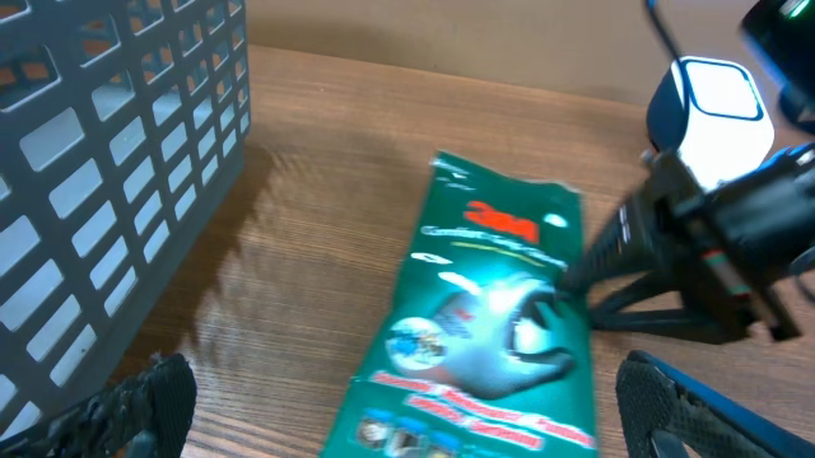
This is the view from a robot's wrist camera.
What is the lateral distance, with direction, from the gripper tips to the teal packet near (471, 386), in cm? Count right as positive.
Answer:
3.8
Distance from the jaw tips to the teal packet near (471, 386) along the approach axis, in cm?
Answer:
10.9
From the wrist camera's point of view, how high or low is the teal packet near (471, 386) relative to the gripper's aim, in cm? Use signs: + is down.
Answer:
12.0
